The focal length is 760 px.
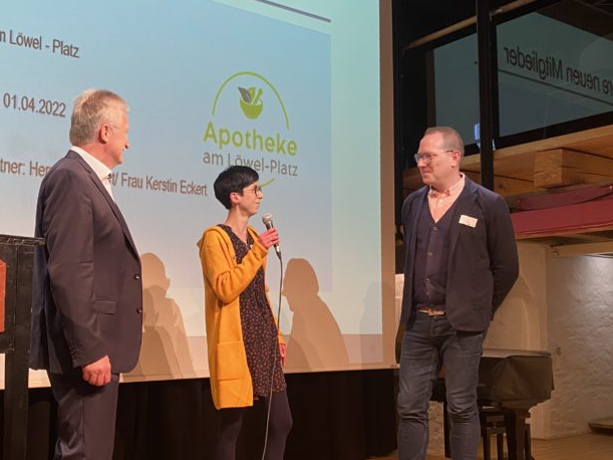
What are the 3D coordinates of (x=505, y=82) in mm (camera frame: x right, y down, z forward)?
(1562, -1155, 6114)

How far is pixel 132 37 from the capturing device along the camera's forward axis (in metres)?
3.30

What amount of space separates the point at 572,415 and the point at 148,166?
535 centimetres

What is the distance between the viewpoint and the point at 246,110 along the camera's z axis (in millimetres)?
3620

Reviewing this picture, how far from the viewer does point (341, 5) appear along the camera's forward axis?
408 centimetres

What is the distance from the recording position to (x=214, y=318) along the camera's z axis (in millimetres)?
2632

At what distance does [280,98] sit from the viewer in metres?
3.74

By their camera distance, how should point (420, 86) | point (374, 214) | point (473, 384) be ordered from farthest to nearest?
point (420, 86) → point (374, 214) → point (473, 384)

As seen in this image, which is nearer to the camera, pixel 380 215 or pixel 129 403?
pixel 129 403

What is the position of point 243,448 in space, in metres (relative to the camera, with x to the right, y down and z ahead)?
(-0.32, 1.12, 3.81)

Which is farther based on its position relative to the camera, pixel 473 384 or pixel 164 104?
pixel 164 104

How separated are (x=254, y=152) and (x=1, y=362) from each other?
149cm

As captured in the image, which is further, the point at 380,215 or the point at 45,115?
the point at 380,215

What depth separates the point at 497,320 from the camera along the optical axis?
23.1ft

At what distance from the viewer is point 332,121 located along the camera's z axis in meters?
3.97

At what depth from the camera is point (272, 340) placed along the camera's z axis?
2754 millimetres

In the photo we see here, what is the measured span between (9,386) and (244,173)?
1.38 m

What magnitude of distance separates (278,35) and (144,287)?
143 centimetres

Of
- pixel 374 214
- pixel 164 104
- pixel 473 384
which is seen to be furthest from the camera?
pixel 374 214

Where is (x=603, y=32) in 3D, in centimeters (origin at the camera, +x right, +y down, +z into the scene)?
(212, -141, 561)

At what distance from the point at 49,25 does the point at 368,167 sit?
179cm

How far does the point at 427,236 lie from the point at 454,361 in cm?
48

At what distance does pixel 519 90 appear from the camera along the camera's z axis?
6032mm
